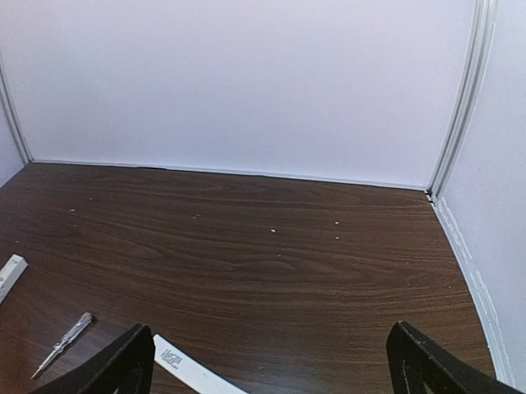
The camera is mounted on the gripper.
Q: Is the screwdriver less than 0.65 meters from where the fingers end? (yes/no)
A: yes
